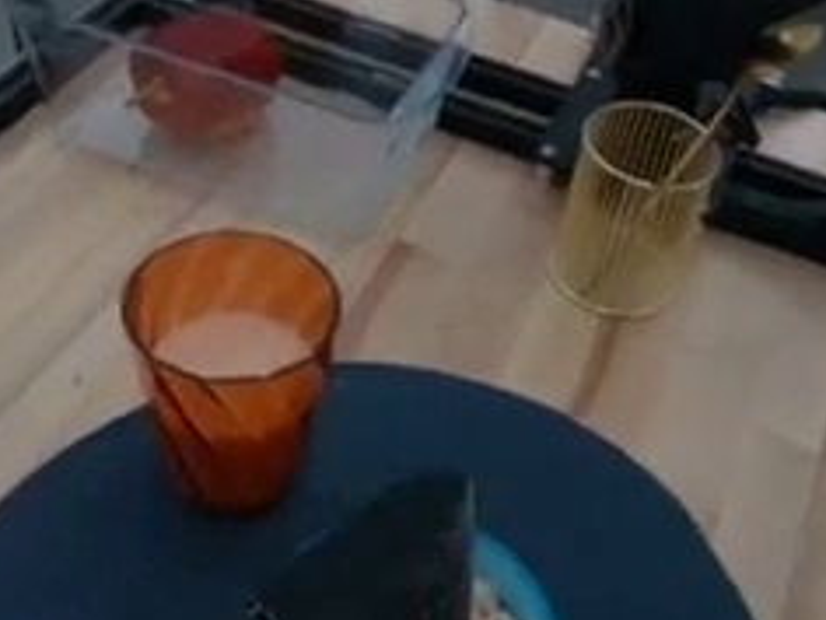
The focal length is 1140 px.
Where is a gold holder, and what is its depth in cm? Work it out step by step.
Position in the image: (645, 204)
Opposite edges: (597, 313), (665, 107)
Size in pixels = sqrt((665 - 597)**2 + (313 - 107)**2) = 217 px
Real size ~ 12.9 cm
Depth = focal length * real size / size in pixels = 1140 * 12.9 / 217 = 67.8 cm
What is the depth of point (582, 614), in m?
0.539
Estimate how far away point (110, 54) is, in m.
0.644
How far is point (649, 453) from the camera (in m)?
0.622
